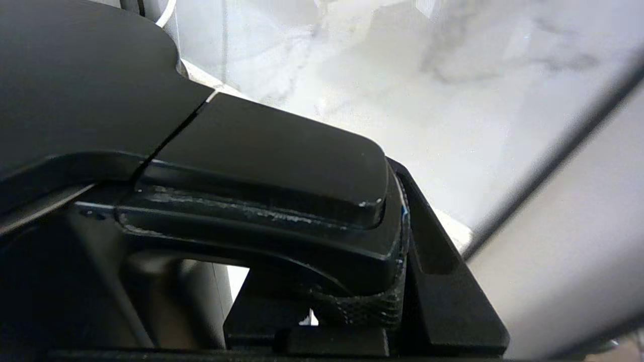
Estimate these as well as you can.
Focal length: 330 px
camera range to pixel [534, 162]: 282 mm
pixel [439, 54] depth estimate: 280 mm
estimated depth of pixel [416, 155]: 354 mm
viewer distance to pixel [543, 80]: 247 mm
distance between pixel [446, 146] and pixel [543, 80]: 101 mm
